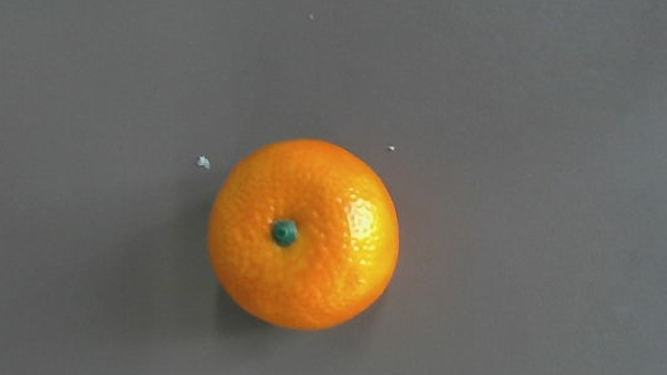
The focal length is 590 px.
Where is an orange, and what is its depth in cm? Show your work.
Pixel: (304, 224)
Edge pixels: (208, 233), (398, 233)
Size in pixels = 398 − 208 = 190 px
Actual size ≈ 6.8 cm
Distance = focal length × actual size / size in pixels = 590 × 6.8 / 190 = 21.1 cm
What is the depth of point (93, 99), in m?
0.274
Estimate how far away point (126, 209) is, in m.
0.270
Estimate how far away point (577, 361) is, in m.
0.239
